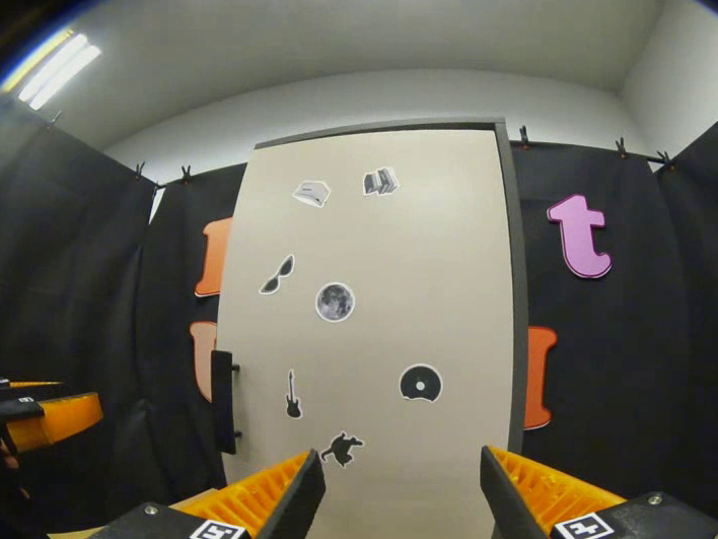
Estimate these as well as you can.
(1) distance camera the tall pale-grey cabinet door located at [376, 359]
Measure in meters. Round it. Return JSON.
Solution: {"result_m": 0.35}
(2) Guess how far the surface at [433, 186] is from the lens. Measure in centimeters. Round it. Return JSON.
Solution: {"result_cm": 39}
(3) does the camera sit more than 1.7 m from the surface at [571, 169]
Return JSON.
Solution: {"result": false}
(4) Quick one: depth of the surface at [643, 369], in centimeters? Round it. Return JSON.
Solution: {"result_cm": 64}
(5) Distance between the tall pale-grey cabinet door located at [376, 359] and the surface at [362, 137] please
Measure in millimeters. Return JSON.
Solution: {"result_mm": 349}
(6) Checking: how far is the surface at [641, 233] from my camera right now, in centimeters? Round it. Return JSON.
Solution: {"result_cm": 76}
